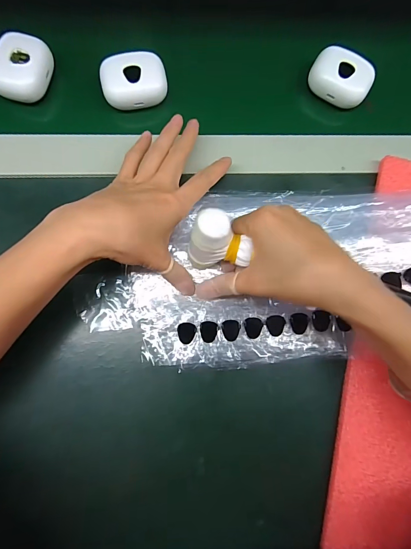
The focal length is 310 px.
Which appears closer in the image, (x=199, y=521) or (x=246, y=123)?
(x=199, y=521)

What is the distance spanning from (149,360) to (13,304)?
115mm

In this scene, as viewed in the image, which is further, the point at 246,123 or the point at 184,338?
the point at 246,123

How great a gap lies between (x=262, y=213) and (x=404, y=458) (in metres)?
0.23

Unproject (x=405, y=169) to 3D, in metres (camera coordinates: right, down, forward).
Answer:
(0.186, -0.098, 0.289)

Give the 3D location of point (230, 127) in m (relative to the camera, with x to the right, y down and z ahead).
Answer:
(0.084, -0.487, 1.033)

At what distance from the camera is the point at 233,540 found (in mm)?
240

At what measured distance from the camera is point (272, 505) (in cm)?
25.0

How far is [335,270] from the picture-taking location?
0.19 m

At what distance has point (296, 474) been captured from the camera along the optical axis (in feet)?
0.84

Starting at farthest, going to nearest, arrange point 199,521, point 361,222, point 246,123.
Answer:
point 246,123, point 361,222, point 199,521

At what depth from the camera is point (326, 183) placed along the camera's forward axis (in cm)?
29.4

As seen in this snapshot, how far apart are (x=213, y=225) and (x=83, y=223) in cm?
8.3

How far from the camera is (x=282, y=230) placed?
20.4 cm

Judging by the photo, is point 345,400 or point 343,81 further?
point 343,81

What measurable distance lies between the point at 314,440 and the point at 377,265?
0.522 feet

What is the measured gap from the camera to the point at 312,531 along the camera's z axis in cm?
24.5

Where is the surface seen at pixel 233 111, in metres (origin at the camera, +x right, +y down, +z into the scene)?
(0.092, -0.531, 1.011)

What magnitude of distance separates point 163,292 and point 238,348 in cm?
8.0

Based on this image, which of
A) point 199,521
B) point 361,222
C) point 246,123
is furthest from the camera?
point 246,123

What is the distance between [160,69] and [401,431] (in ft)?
1.24

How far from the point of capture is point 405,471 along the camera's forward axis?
0.823ft

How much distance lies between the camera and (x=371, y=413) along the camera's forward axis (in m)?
0.26
